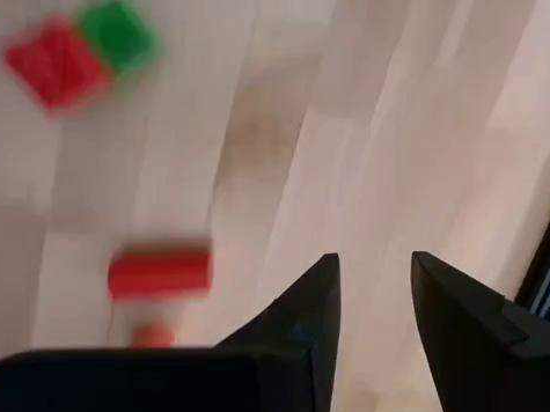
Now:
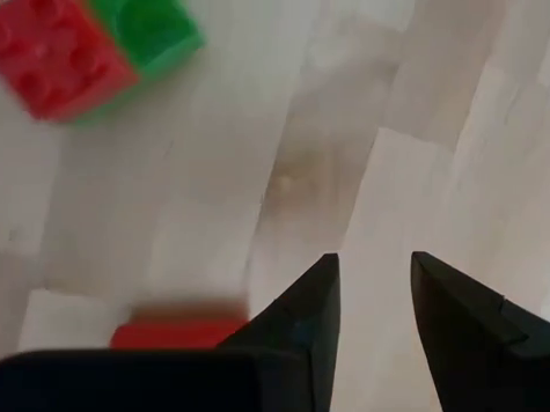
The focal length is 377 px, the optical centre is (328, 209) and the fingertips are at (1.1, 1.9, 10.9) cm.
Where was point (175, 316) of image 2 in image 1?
[156, 251]
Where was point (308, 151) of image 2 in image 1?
[252, 124]
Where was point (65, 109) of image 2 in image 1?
[70, 105]
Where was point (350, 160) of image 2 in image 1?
[285, 132]
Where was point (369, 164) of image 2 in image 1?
[301, 135]
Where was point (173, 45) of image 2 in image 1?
[138, 56]
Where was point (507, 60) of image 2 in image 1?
[411, 51]
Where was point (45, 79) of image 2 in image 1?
[56, 85]
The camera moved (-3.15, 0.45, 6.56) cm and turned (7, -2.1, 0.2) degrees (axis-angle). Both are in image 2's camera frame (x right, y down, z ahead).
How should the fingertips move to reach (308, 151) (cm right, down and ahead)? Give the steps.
Same point in image 1: (252, 124)
Lens distortion: small
Without the rotation = (252, 124) rotated by (-7, 2.1, -0.2) degrees = (267, 172)
Disparity in x = 267 - 308 = -41 px
Pixels from centre = 267 - 328 = -61 px
Depth = (focal length · move right - pixels from centre · move ahead) / disparity = (377 · (-3.15) - (-61) · 6.56) / (-41) = (-1187.55 - (-400.16)) / (-41) = -787.39 / (-41) = 19.2 cm
Right of the camera = (x - centre x) · depth / focal length = (308 - 328) · 19.2 / 377 = -1.0 cm
Down from the camera = (y - centre y) · depth / focal length = (151 - 209) · 19.2 / 377 = -3.0 cm
From the fingertips = (right, down, depth) - fingertips = (-1.0, -3.0, 19.2) - (1.1, 1.9, 10.9) = (-2.1, -4.9, 8.3) cm
Would the fingertips close on that exact spot? no
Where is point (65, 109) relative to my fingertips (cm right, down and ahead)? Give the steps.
Same point in image 1: (70, 105)
Lens distortion: small
Without the rotation = (70, 105) rotated by (-7, 2.1, -0.2) degrees = (96, 156)
Disparity in y = 156 - 109 = 47 px
Pixels from centre = 156 - 209 = -53 px
Depth = (focal length · move down - pixels from centre · move ahead) / disparity = (377 · 0.45 - (-53) · 6.56) / 47 = (169.65 - (-347.68)) / 47 = 517.33 / 47 = 11.0 cm
Right of the camera = (x - centre x) · depth / focal length = (65 - 328) · 11.0 / 377 = -7.7 cm
Down from the camera = (y - centre y) · depth / focal length = (109 - 209) · 11.0 / 377 = -2.9 cm
From the fingertips = (right, down, depth) - fingertips = (-7.7, -2.9, 11.0) - (1.1, 1.9, 10.9) = (-8.8, -4.8, 0.1) cm
Would the fingertips close on that exact spot? no
